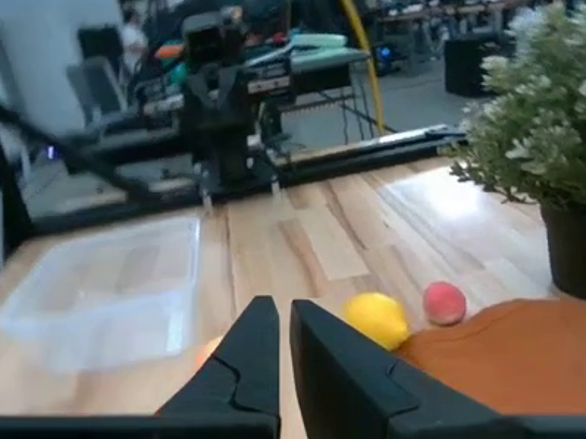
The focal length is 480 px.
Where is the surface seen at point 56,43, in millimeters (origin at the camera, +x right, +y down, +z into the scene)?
(-1739, -1300, 3344)

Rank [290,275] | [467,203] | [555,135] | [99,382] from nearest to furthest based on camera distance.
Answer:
[555,135], [99,382], [290,275], [467,203]

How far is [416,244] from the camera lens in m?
0.522

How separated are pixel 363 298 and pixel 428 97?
16.750ft

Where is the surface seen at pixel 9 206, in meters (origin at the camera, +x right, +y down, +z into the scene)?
(-0.442, -0.021, 0.691)

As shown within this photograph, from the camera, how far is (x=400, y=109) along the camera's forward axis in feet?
15.973

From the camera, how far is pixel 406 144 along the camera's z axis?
2.671ft

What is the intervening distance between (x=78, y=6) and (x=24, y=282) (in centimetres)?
357.8

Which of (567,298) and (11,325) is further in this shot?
(567,298)

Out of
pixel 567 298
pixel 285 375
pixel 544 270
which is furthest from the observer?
pixel 544 270

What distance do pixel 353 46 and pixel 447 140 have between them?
1.271 ft

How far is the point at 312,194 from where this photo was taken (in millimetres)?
709

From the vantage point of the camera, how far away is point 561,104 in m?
0.328

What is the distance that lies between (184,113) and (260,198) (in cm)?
21.3

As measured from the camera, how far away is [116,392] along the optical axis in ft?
1.170

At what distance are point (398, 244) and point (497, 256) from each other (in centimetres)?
9.5

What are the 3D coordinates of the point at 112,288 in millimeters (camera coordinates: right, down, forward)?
(-208, 79, 523)

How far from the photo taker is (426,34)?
17.267 feet

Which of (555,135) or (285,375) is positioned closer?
(285,375)

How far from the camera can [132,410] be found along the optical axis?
33.7 cm

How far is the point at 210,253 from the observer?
0.576 meters

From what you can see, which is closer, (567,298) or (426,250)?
(567,298)

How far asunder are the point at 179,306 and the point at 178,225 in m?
0.150
